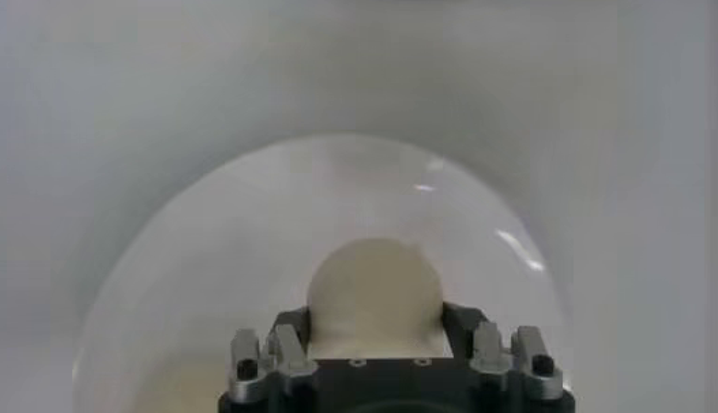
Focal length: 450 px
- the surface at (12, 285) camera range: 23.8 cm.
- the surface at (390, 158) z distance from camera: 28.0 cm.
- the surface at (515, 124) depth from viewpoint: 32.3 cm.
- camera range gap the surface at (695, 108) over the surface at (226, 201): 11.2 cm.
